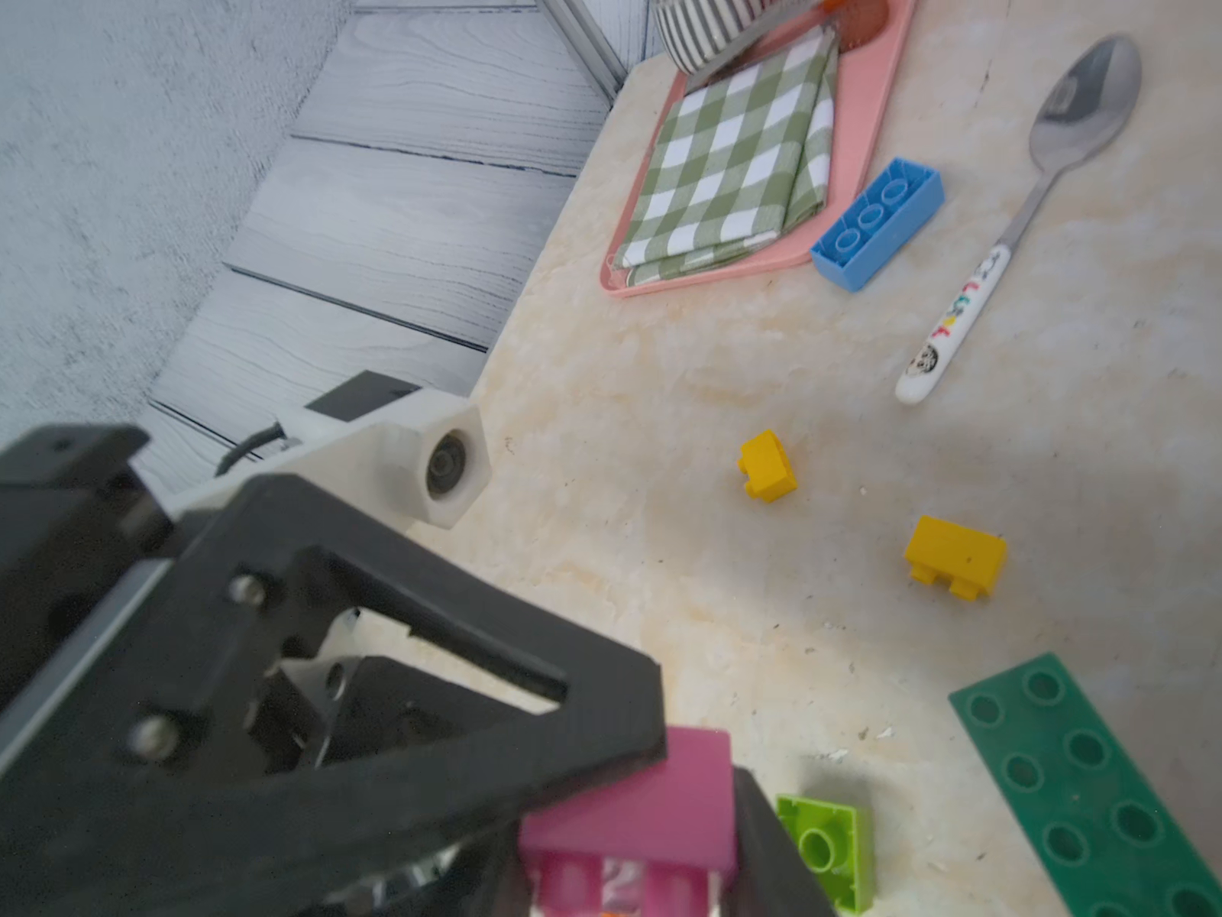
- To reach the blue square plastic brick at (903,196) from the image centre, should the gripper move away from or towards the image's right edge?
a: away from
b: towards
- b
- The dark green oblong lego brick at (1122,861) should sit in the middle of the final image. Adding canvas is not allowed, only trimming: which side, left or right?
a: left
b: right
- a
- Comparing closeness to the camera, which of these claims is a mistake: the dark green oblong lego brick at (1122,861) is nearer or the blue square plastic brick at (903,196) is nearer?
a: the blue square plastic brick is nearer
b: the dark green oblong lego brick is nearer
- a
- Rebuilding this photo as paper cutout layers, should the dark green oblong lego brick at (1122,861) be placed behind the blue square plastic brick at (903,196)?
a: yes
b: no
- b
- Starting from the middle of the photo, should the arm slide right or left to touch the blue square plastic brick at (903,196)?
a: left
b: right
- b
